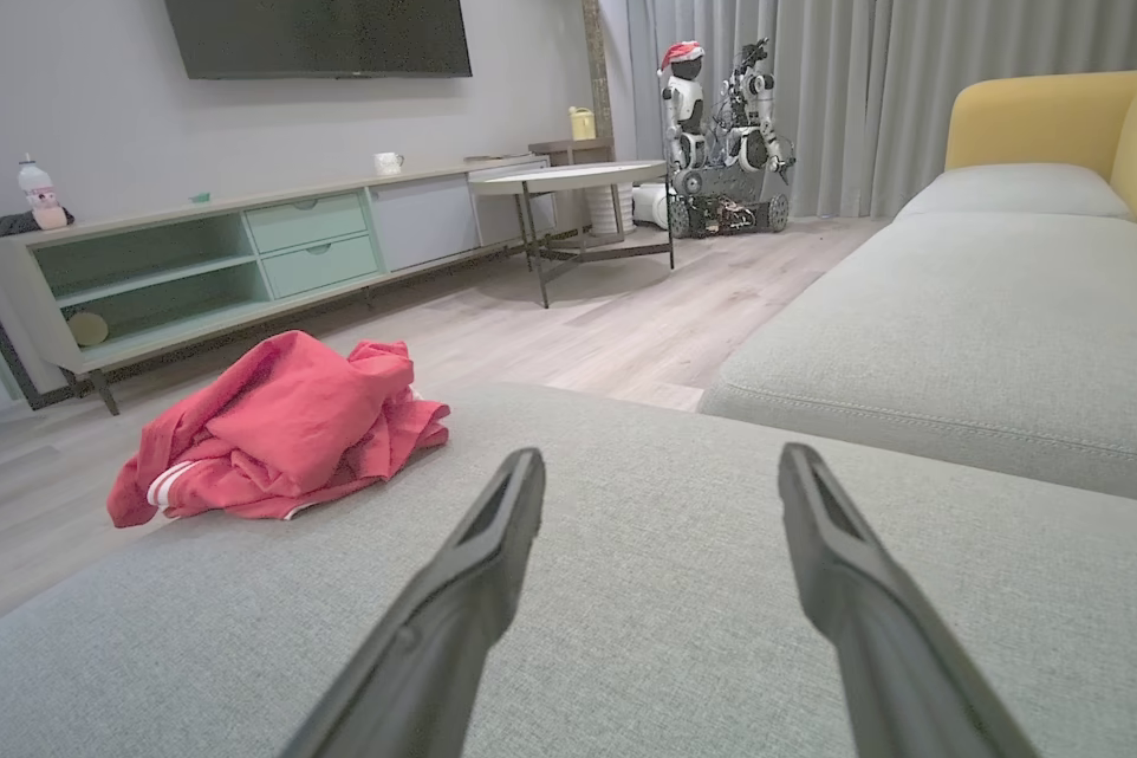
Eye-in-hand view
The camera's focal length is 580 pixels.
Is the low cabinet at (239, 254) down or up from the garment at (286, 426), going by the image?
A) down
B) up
B
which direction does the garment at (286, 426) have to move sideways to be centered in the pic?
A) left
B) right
B
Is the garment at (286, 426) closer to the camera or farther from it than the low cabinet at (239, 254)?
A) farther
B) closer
B
